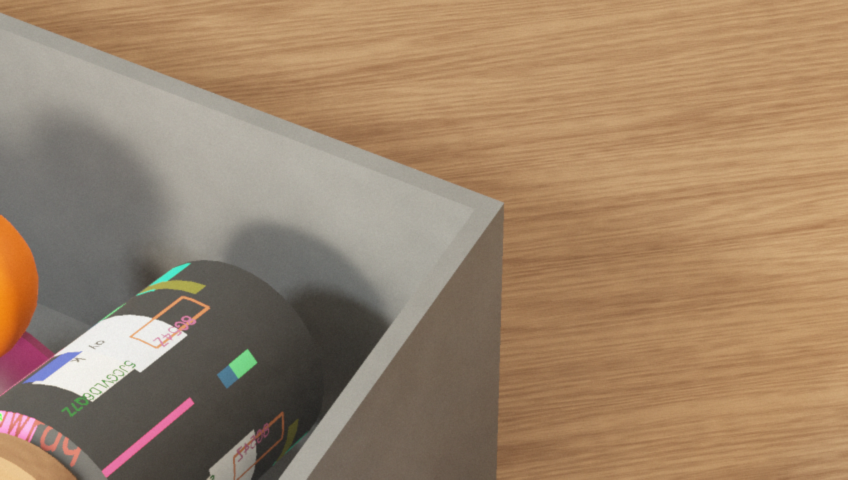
point (12, 381) distance from lens: 737 mm
spatial distance point (441, 428) to point (250, 449): 76 mm
point (250, 449) depth from viewpoint: 664 mm
